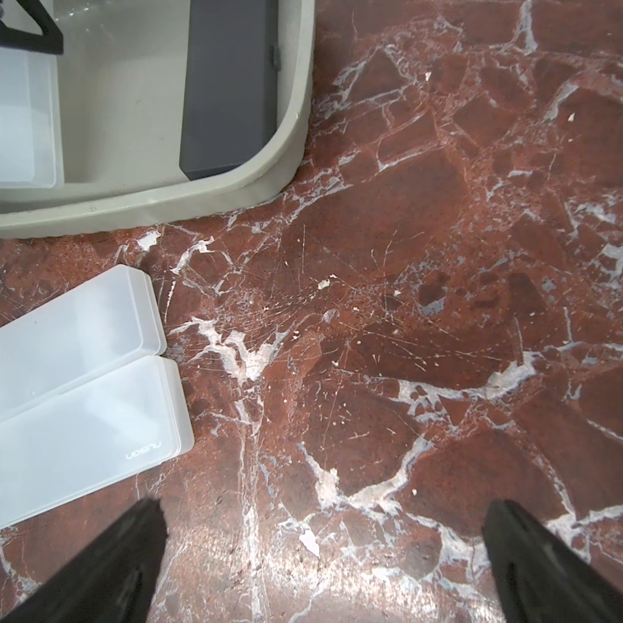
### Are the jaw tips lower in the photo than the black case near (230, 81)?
yes

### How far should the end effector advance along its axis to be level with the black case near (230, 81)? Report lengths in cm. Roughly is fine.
25

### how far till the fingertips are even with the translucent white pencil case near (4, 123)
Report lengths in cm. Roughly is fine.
24

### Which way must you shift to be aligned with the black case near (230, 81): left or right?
left

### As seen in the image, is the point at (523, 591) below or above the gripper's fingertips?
below

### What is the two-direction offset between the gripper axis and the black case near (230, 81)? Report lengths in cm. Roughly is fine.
left: 7, then up: 12

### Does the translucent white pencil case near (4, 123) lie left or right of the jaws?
left

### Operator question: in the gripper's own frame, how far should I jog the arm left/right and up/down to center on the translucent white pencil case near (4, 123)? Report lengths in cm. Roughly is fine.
left: 25, then up: 9

